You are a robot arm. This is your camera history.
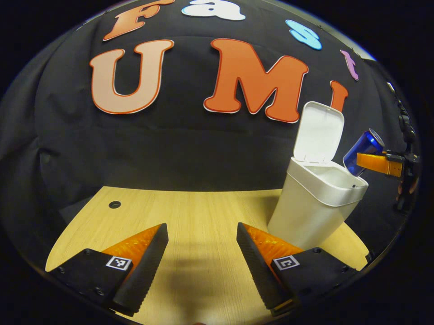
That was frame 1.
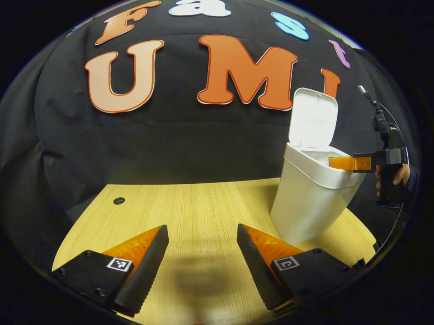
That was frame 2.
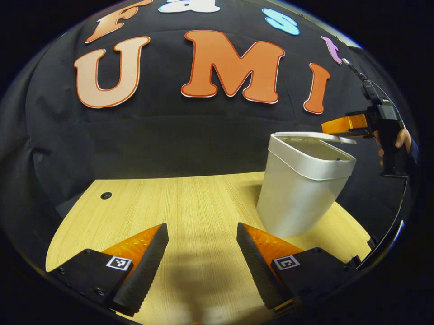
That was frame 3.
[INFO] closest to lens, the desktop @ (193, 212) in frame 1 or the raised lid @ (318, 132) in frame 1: the raised lid
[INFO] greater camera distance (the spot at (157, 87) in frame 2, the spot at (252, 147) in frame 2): the spot at (252, 147) in frame 2
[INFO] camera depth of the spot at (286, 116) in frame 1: 467 mm
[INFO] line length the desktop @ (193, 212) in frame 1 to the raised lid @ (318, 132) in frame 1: 517 mm
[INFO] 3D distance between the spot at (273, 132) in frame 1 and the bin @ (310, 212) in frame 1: 343 mm
